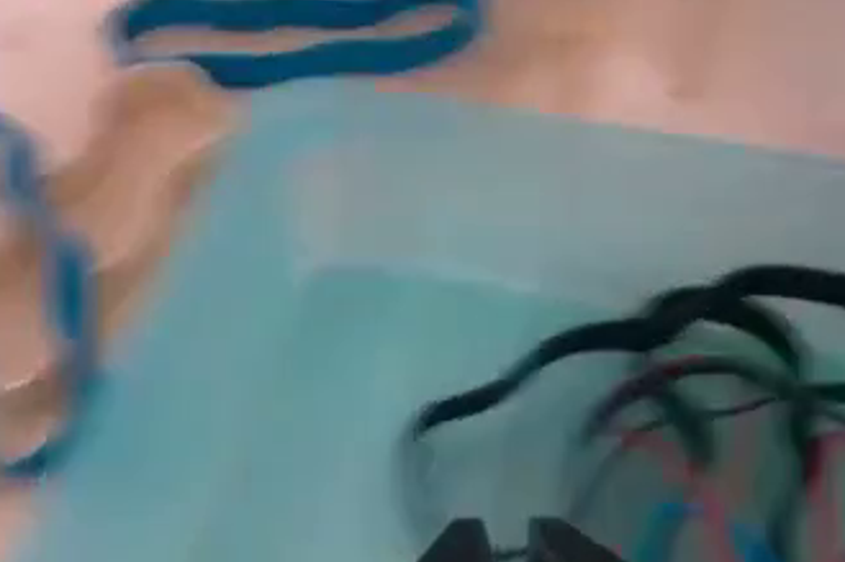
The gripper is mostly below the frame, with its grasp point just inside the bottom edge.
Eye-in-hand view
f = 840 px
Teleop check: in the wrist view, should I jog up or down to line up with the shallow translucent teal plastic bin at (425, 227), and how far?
up 0.016 meters
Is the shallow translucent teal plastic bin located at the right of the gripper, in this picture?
no
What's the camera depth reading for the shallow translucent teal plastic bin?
0.268 meters
